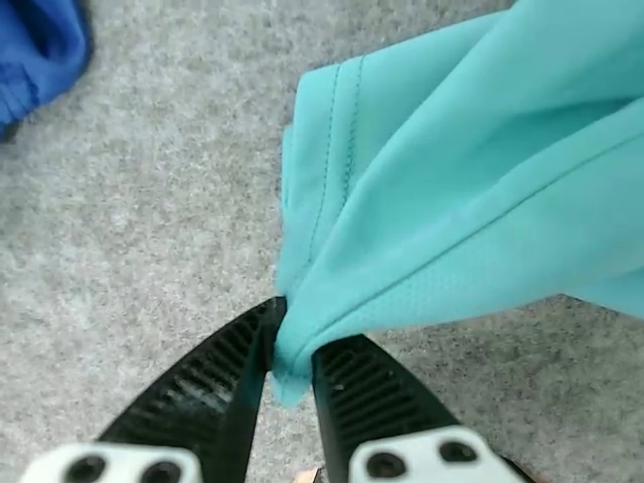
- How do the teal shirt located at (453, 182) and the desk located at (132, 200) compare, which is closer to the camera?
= teal shirt
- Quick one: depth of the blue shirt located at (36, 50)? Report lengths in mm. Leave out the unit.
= 127
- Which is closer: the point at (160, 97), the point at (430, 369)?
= point at (160, 97)
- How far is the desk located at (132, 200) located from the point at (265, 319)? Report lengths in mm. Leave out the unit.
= 66
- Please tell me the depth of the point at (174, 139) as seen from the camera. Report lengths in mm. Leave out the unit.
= 145
